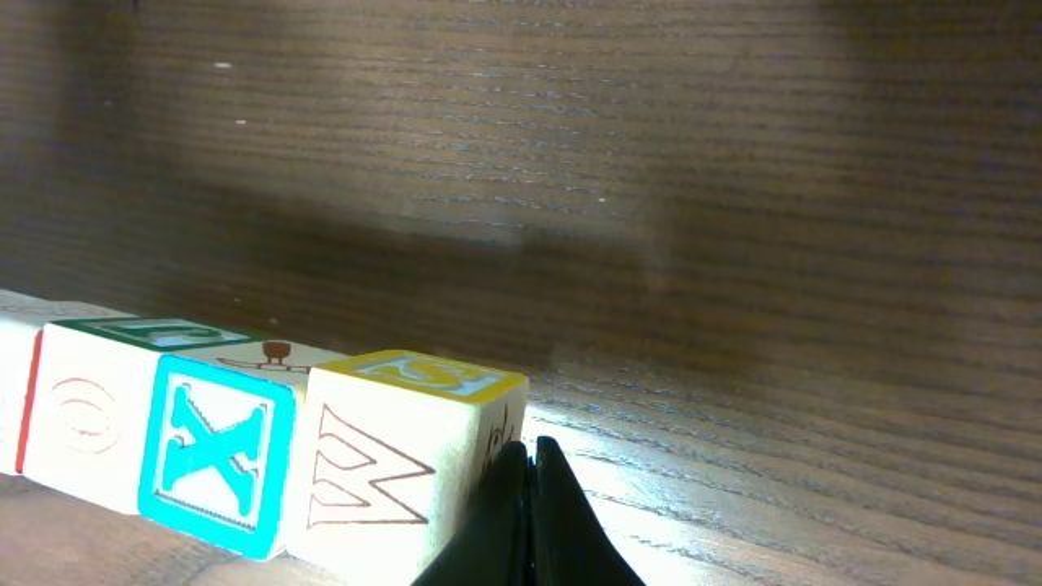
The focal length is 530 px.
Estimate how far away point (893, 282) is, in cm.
11.3
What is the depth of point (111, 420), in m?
0.094
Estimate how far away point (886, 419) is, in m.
0.115
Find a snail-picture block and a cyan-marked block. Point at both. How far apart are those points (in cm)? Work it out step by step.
Snail-picture block: pixel (411, 420), depth ≈ 7.9 cm
Cyan-marked block: pixel (215, 466), depth ≈ 8.8 cm
Offset across the image ≈ 3.6 cm
Depth offset = 8.8 − 7.9 = 0.9 cm
Total distance = √(offset across the image² + depth offset²) = √(3.6² + 0.9²) = 3.7 cm
